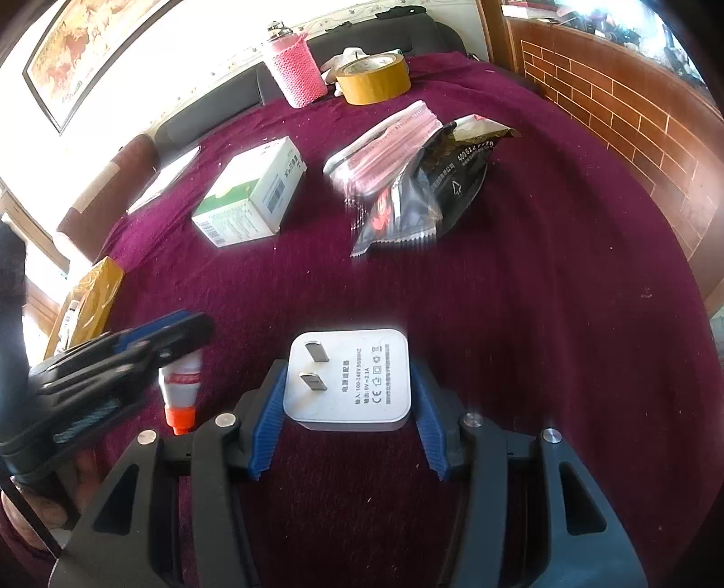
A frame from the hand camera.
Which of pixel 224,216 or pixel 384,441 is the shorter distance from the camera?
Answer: The nearer one is pixel 384,441.
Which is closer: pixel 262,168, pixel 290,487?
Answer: That would be pixel 290,487.
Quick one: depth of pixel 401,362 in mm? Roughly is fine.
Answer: That's 105 millimeters.
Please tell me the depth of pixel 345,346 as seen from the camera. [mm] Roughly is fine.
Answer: It's 114 millimeters away.
